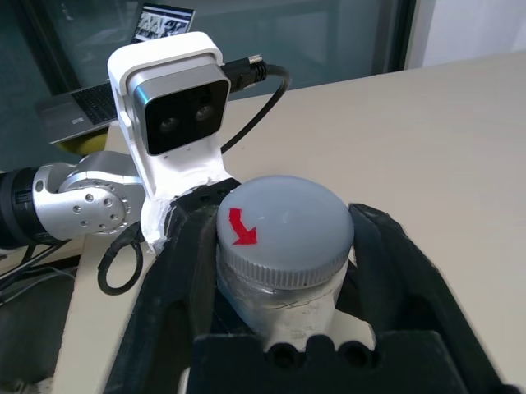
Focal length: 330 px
the grey cap seen at (x=285, y=229)_width: 4.9cm
measured distance the red arrow seen at (x=247, y=237) to the grey cap seen at (x=285, y=229): 1.4cm
